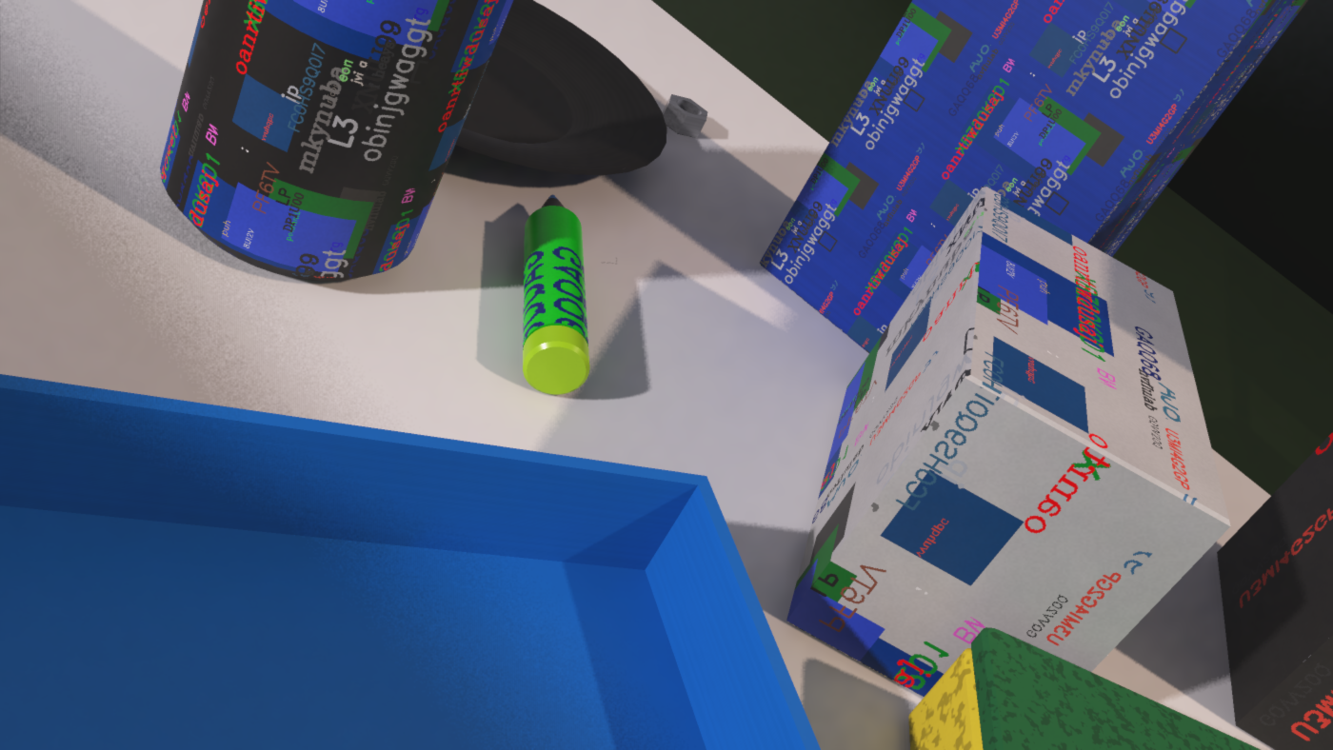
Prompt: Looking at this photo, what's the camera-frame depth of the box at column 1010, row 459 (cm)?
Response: 26.1 centimeters

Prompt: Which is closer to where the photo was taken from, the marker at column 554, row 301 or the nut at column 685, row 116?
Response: the marker

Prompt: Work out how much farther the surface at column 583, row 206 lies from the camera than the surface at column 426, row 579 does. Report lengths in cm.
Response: 16.0 centimeters

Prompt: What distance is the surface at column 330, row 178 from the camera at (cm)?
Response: 29.2 centimeters

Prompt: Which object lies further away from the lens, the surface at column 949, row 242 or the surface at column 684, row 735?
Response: the surface at column 949, row 242

